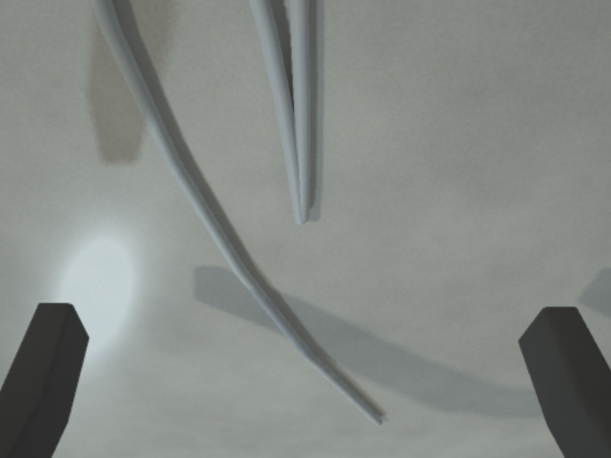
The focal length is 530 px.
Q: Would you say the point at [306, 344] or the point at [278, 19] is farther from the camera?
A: The point at [306, 344].
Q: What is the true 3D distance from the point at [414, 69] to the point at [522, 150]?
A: 3.6 cm.
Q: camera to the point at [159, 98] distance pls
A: 10.9 cm.
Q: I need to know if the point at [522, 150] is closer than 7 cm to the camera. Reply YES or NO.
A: NO.
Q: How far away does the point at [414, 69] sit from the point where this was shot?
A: 10.9 cm.
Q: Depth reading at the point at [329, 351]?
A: 18.7 cm.
